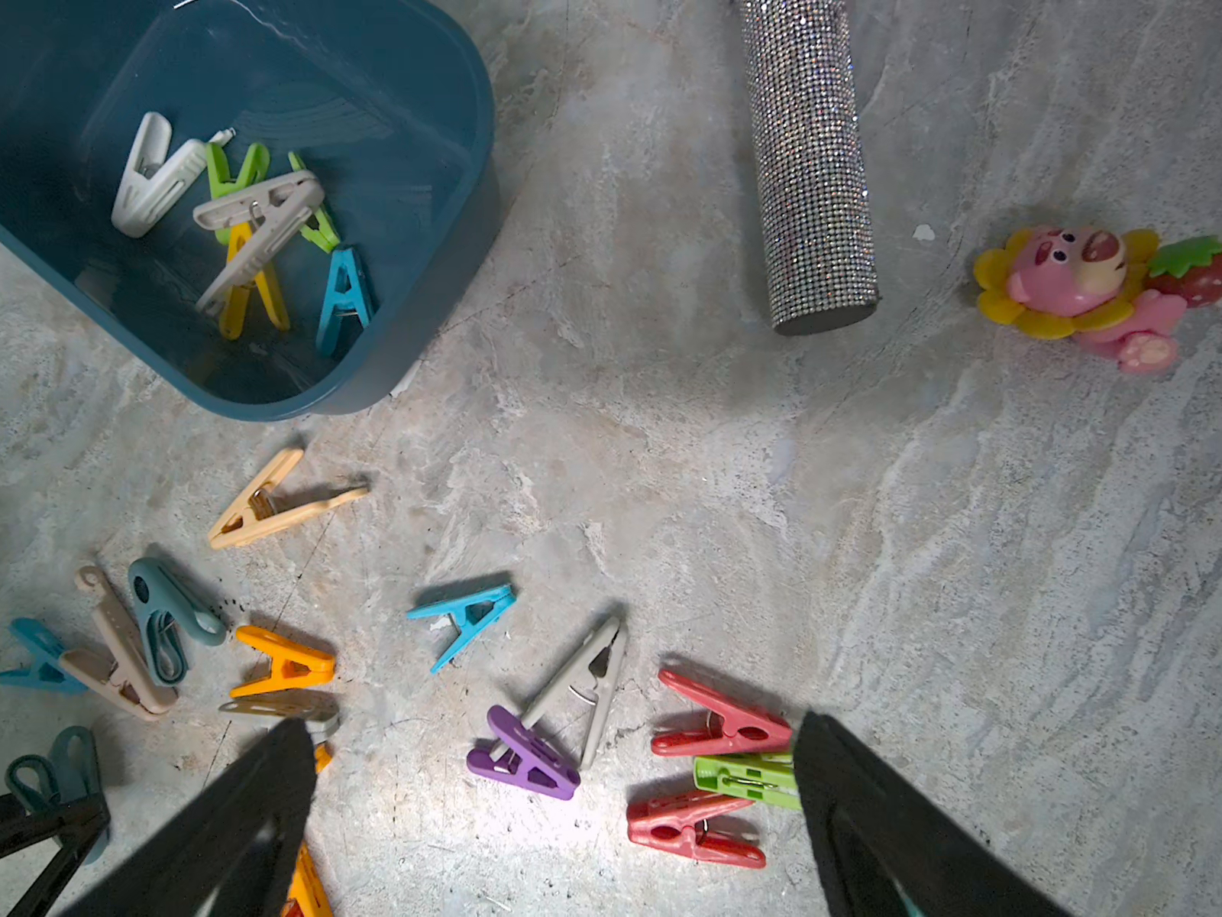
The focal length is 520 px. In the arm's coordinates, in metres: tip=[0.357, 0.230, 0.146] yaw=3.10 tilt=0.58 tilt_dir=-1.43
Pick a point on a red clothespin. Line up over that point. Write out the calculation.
Red clothespin: at (667, 823)
Spot straight below the gripper: (578, 610)
Offset right in the picture ≈ 0.037 m
Offset up in the picture ≈ -0.078 m
Picture right, in the arm's axes = (cos(yaw), sin(yaw)) = (cos(3.10), sin(3.10)) = (-0.999, 0.042)
Picture up, in the arm's axes = (-sin(yaw), cos(yaw)) = (-0.042, -0.999)
Move = offset right · picture right + offset up · picture up = 0.037 · (-0.999, 0.042) + (-0.078) · (-0.042, -0.999) = (-0.034, 0.079) m
Goal = tip + move = (0.357, 0.230) + (-0.034, 0.079) = (0.323, 0.309) m
Distance to move = √((-0.034)² + 0.079²) = 0.086 m
Lined up already (within 0.02 m)? 0.086 ≥ 0.02, so no
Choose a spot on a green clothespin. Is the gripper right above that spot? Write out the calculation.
Green clothespin: at (758, 778)
Spot straight below the gripper: (578, 610)
Offset right in the picture ≈ 0.072 m
Offset up in the picture ≈ -0.056 m
Picture right, in the arm's axes = (cos(yaw), sin(yaw)) = (cos(3.10), sin(3.10)) = (-0.999, 0.042)
Picture up, in the arm's axes = (-sin(yaw), cos(yaw)) = (-0.042, -0.999)
Move = offset right · picture right + offset up · picture up = 0.072 · (-0.999, 0.042) + (-0.056) · (-0.042, -0.999) = (-0.070, 0.059) m
Goal = tip + move = (0.357, 0.230) + (-0.070, 0.059) = (0.287, 0.289) m
Distance to move = √((-0.070)² + 0.059²) = 0.092 m
Lined up (within 0.02 m)? 0.092 ≥ 0.02, so no
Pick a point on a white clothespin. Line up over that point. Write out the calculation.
White clothespin: at (158, 179)
Spot straight below the gripper: (578, 610)
Offset right in the picture ≈ -0.206 m
Offset up in the picture ≈ 0.192 m
Picture right, in the arm's axes = (cos(yaw), sin(yaw)) = (cos(3.10), sin(3.10)) = (-0.999, 0.042)
Picture up, in the arm's axes = (-sin(yaw), cos(yaw)) = (-0.042, -0.999)
Move = offset right · picture right + offset up · picture up = -0.206 · (-0.999, 0.042) + 0.192 · (-0.042, -0.999) = (0.198, -0.200) m
Goal = tip + move = (0.357, 0.230) + (0.198, -0.200) = (0.555, 0.030) m
Distance to move = √(0.198² + (-0.200)²) = 0.281 m
Lined up already (within 0.02 m)? 0.281 ≥ 0.02, so no
